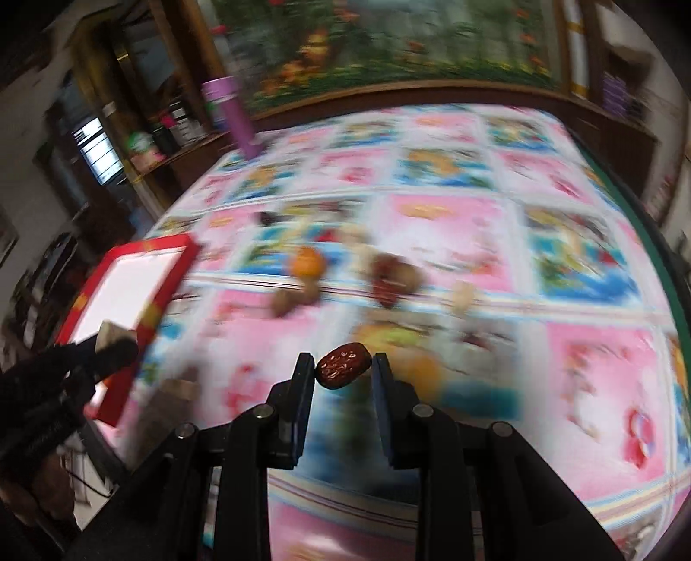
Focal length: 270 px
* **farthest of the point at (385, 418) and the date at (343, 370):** the date at (343, 370)
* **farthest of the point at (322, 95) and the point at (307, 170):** the point at (322, 95)
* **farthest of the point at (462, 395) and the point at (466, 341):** the point at (466, 341)
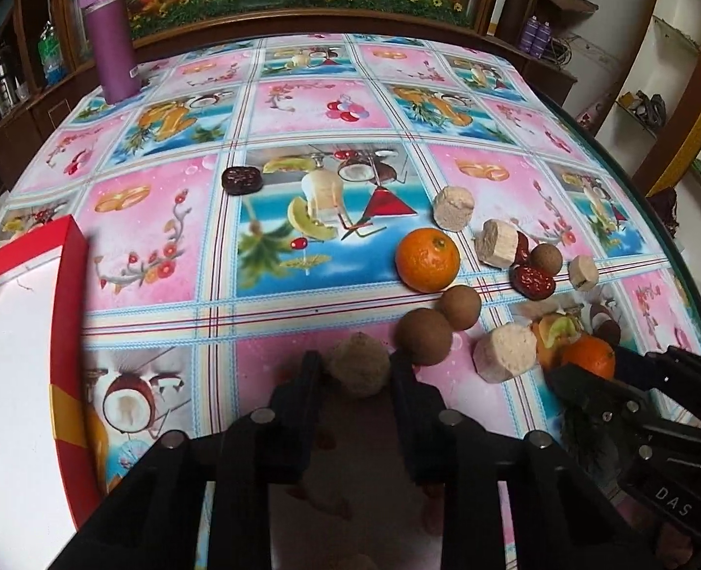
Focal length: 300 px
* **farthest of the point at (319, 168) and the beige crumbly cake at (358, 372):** the point at (319, 168)
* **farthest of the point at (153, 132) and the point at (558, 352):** the point at (153, 132)
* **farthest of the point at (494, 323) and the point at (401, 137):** the point at (401, 137)
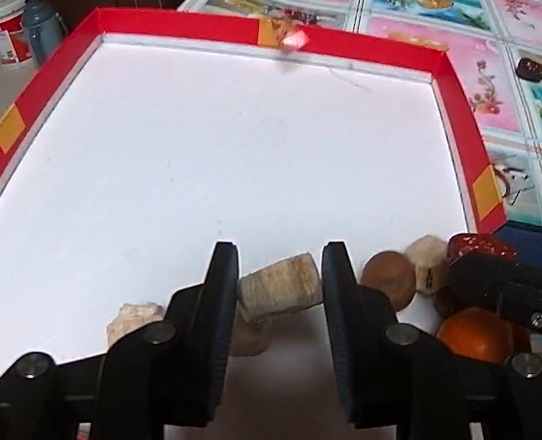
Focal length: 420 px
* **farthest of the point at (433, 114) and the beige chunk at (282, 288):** the point at (433, 114)
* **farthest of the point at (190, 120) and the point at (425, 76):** the point at (425, 76)
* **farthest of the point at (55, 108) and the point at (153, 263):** the point at (55, 108)
